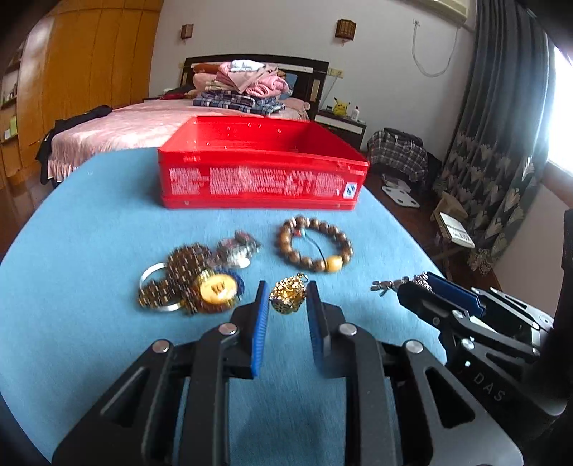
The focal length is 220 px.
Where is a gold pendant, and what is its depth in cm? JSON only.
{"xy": [288, 295], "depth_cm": 11.7}
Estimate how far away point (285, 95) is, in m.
1.87
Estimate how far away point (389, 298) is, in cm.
17.3
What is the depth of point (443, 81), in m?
1.44
